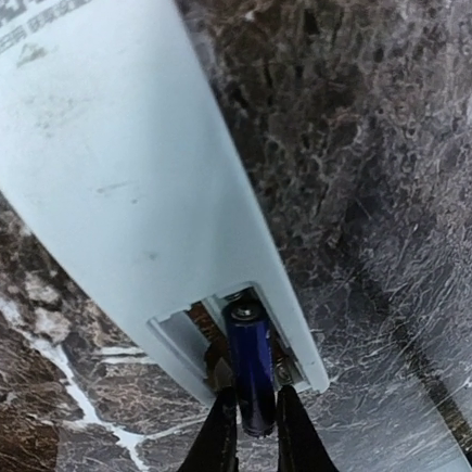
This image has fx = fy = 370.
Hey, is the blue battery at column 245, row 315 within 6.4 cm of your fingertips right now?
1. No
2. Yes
2
